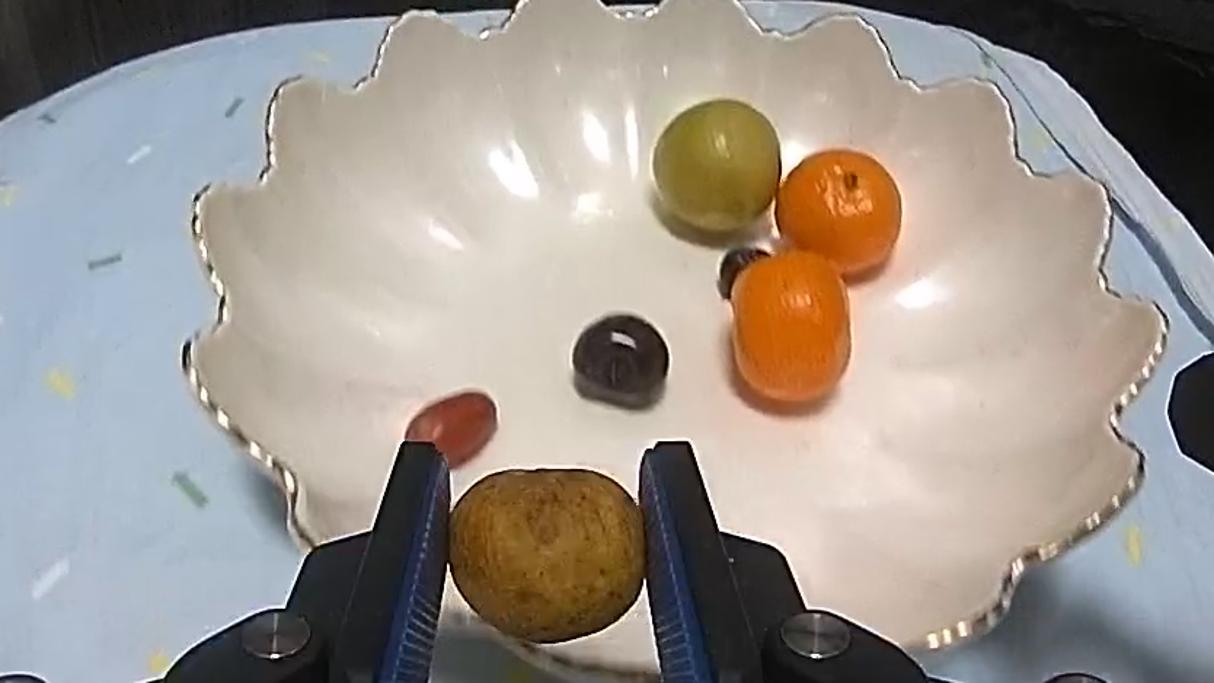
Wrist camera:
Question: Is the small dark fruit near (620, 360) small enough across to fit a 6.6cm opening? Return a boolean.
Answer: True

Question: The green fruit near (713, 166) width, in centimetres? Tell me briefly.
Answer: About 4.7cm.

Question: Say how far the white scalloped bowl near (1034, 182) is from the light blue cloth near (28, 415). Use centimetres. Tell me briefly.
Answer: About 35.6cm, straight-line.

